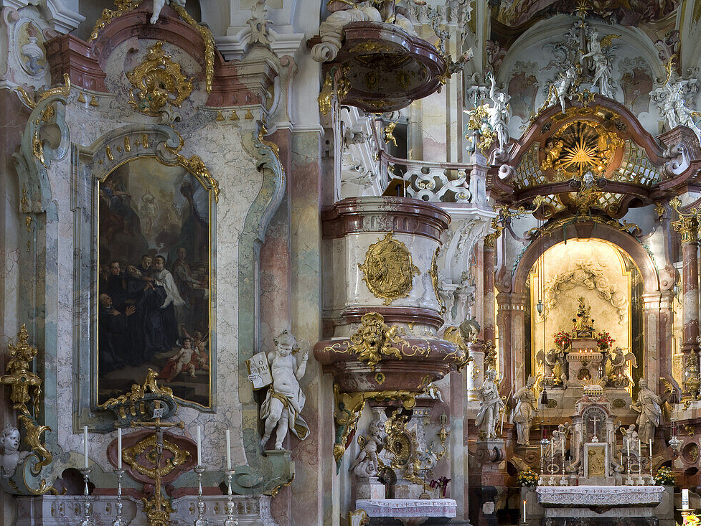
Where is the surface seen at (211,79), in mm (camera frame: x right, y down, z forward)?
(-1360, -1795, 10511)

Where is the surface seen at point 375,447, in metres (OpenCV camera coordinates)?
(0.39, 2.84, 16.51)

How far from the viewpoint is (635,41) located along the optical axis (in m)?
28.2

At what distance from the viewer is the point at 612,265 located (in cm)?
2854

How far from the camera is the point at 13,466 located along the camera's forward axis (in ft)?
28.6

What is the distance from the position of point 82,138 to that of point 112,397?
241cm

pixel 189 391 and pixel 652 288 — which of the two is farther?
pixel 652 288

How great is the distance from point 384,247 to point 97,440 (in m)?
3.32

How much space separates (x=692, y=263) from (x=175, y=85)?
18322 millimetres

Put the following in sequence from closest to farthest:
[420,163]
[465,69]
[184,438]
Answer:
[184,438], [420,163], [465,69]

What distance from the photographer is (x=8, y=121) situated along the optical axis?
928 centimetres

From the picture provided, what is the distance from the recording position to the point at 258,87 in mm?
10599

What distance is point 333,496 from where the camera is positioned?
10.8 m

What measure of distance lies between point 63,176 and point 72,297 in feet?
3.62

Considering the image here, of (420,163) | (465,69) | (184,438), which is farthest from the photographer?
(465,69)

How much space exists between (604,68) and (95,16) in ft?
63.3

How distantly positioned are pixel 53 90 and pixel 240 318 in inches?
106

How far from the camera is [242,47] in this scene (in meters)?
10.7

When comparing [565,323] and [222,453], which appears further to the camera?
[565,323]

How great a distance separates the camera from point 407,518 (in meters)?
16.4

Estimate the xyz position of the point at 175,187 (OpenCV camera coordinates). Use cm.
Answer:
(-170, -73, 1044)

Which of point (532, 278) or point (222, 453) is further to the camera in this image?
point (532, 278)

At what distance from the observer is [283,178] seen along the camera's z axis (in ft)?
34.4
